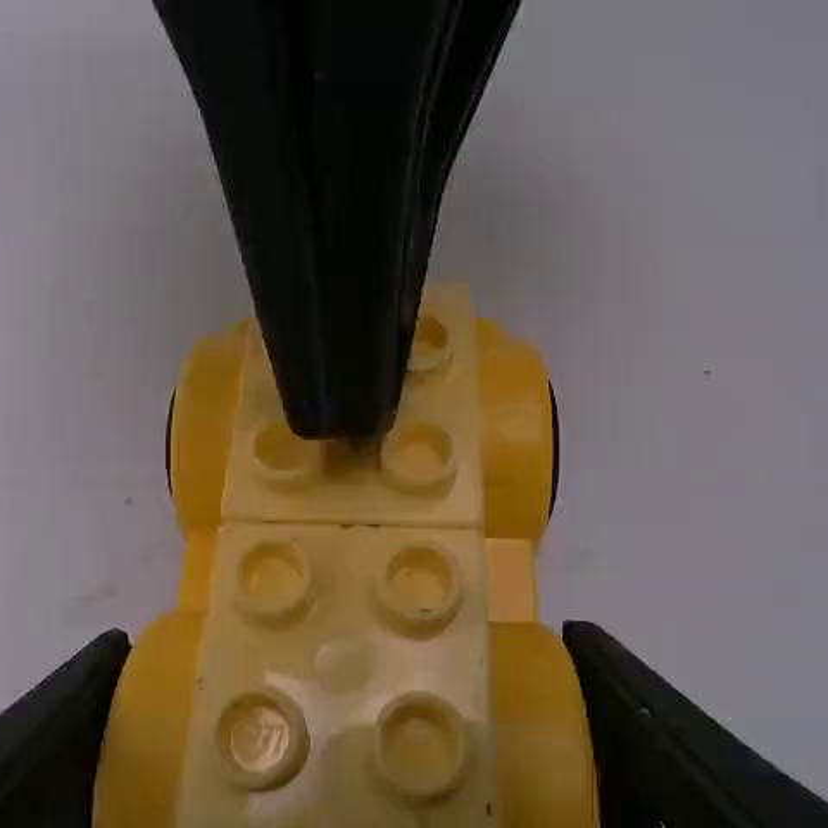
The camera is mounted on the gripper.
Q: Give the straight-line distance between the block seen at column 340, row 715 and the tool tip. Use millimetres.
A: 26 mm
